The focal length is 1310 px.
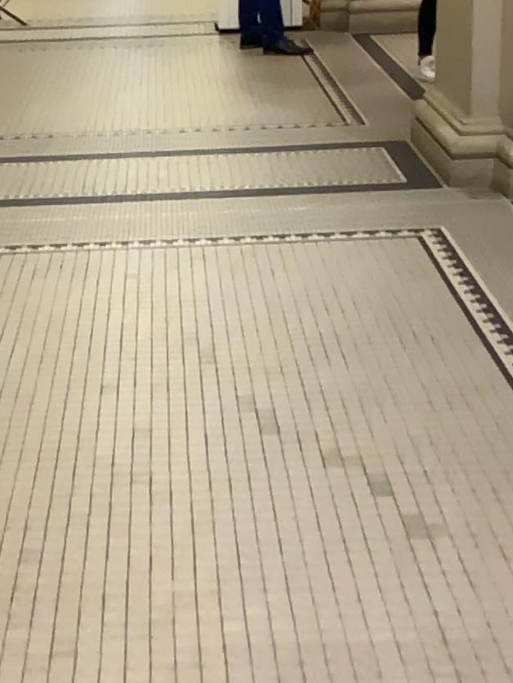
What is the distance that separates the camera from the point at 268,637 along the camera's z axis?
2496 mm

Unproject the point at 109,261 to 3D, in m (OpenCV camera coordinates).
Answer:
(-0.50, -0.27, 4.48)

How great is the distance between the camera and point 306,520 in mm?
2879

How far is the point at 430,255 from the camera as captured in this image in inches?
175

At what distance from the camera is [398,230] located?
185 inches

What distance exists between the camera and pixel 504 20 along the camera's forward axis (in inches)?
193

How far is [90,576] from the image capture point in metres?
2.68

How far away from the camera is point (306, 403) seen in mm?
3423

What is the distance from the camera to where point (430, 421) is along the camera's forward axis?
10.9 ft

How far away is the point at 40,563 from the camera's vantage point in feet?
8.91
